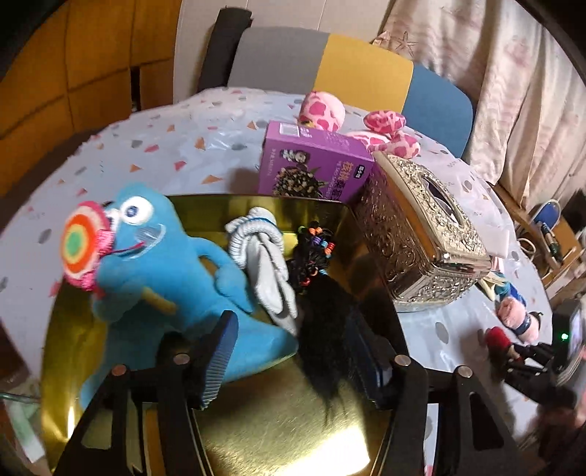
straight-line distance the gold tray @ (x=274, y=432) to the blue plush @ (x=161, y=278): 13.7 cm
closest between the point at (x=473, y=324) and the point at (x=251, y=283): the point at (x=251, y=283)
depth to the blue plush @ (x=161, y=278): 12.5 cm
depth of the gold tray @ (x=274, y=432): 13.0 cm
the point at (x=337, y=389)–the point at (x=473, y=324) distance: 23.3 cm
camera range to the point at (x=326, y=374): 16.5 cm
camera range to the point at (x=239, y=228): 18.6 cm
